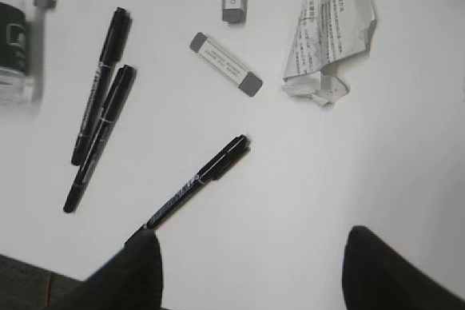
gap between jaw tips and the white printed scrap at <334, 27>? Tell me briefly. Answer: Roughly 19.7 cm.
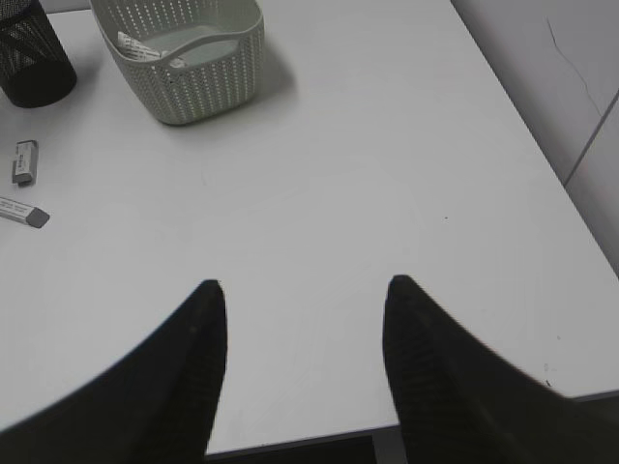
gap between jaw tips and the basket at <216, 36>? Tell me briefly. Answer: Roughly 37.8 cm.
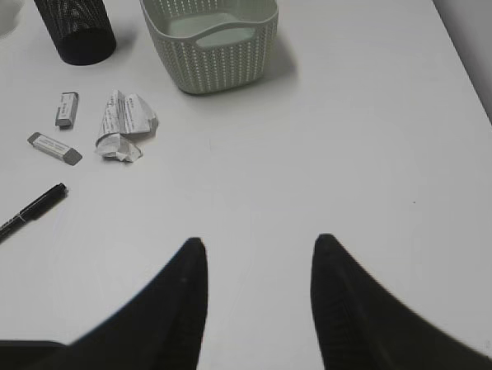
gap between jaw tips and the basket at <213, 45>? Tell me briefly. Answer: Roughly 40.8 cm.
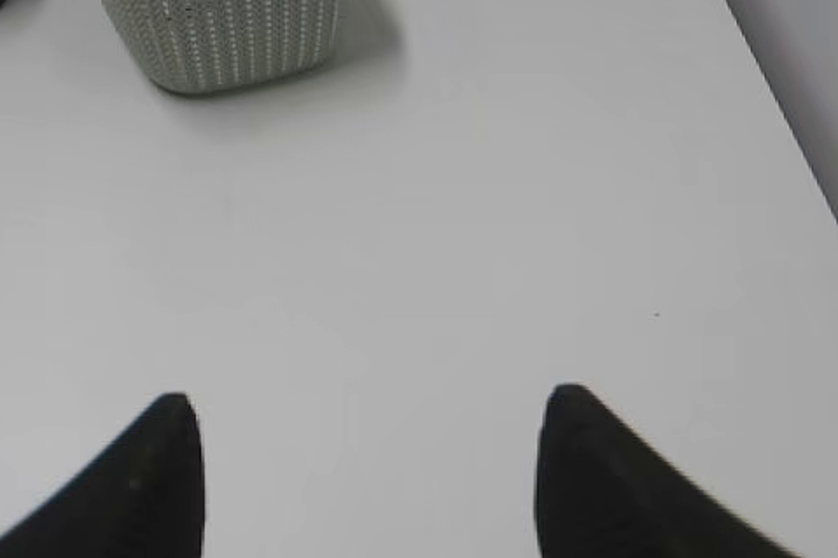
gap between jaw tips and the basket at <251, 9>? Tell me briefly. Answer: Roughly 37.0 cm.
